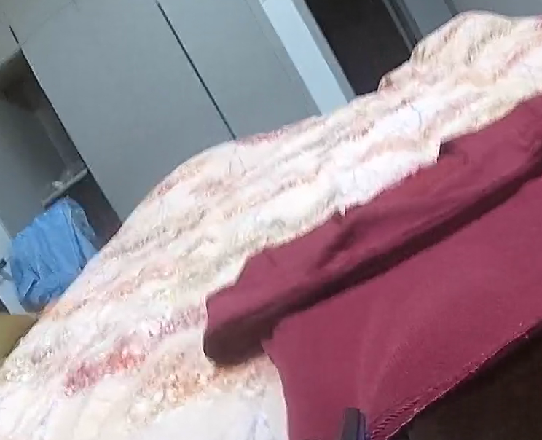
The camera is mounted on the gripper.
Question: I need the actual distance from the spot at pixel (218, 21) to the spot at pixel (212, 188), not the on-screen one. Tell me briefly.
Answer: I'd say 1.64 metres.

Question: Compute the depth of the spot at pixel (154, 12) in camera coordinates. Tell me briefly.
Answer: Approximately 2.89 metres.

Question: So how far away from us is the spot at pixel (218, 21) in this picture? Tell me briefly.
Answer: It's 2.90 metres away.

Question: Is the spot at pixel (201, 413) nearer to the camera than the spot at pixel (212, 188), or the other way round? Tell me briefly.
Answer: Pretty sure it's the spot at pixel (201, 413).

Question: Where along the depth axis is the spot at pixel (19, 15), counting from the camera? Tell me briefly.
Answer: Estimated at 2.91 metres.

